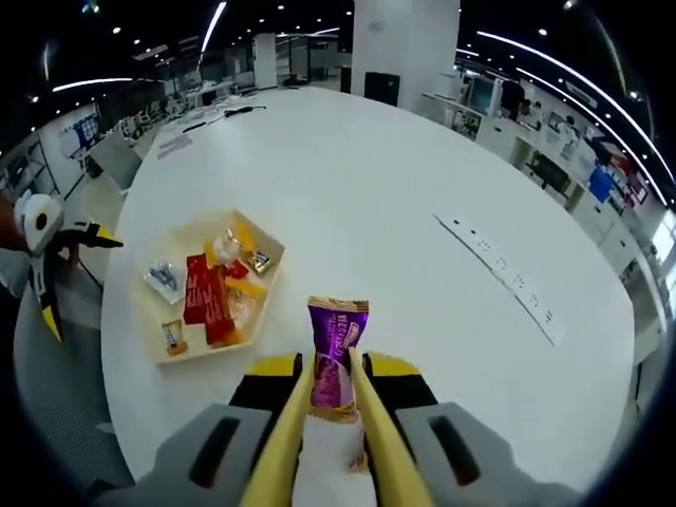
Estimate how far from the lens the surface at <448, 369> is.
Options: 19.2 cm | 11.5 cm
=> 19.2 cm
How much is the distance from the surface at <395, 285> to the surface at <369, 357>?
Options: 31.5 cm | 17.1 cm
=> 17.1 cm
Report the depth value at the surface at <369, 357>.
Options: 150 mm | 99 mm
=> 99 mm
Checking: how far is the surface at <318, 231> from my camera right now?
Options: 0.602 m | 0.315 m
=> 0.315 m
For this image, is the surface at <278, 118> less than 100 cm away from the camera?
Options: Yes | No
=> Yes
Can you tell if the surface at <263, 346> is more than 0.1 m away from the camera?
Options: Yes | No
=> Yes
